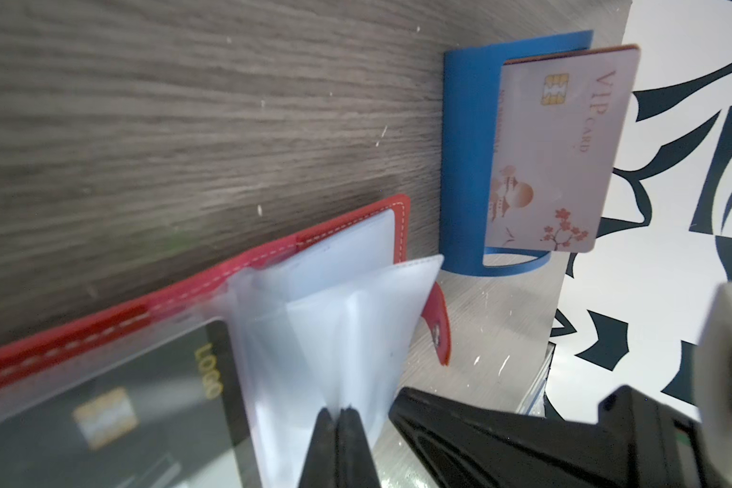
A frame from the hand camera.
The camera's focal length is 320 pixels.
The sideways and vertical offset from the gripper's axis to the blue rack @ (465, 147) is 65 mm right and 61 mm up.
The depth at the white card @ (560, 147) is 145 mm.
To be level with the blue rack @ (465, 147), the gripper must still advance 93 mm.
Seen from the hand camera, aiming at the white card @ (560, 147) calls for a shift up.
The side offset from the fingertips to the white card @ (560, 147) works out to 106 mm right.
